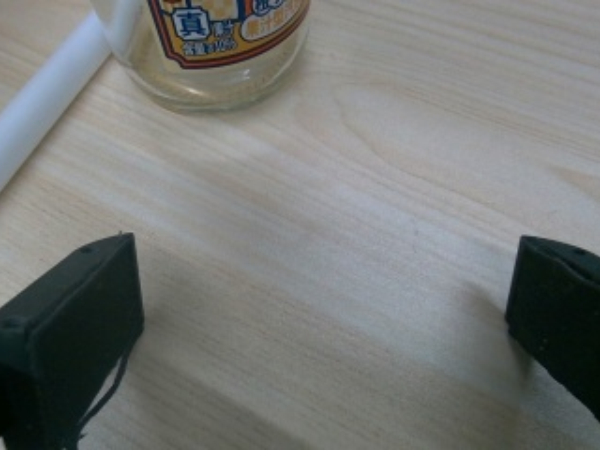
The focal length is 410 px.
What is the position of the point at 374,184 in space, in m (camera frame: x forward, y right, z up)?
(0.118, 0.021, 0.012)

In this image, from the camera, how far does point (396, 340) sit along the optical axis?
98 mm

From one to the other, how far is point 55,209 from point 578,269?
124 millimetres

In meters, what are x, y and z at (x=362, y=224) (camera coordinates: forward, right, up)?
(0.112, 0.017, 0.000)

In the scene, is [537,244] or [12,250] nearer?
[537,244]

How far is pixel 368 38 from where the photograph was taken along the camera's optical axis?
0.481 feet

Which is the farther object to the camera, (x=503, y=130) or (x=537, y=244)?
(x=503, y=130)

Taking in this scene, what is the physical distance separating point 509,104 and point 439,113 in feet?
0.077

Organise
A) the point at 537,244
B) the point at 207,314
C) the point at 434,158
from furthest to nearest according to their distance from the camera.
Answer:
the point at 434,158 > the point at 207,314 > the point at 537,244

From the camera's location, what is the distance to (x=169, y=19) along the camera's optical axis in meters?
0.094

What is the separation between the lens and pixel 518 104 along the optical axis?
0.438 ft

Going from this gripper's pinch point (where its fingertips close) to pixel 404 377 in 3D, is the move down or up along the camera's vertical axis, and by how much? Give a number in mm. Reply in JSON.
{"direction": "down", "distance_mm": 29}

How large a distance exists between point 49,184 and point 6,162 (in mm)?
15

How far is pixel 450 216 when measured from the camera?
0.373 ft

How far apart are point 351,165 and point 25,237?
93mm

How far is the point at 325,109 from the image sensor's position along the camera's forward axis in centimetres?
13.1

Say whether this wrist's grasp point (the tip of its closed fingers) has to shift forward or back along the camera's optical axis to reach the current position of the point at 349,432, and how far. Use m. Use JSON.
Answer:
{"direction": "back", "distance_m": 0.024}

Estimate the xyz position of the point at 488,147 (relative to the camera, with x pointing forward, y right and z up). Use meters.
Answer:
(0.125, 0.057, 0.024)

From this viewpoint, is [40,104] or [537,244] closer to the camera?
[537,244]

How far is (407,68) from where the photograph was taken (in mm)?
140

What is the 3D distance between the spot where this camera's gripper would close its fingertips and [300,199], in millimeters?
15

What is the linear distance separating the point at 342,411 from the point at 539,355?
42 mm

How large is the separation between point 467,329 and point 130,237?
0.262 feet

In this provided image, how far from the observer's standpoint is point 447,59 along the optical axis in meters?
0.143

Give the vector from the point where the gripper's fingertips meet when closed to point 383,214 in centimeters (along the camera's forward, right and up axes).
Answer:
(0.1, 1.8, 0.9)

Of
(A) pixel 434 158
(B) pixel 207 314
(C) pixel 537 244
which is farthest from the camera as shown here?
(A) pixel 434 158

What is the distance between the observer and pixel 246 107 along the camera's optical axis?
130 mm
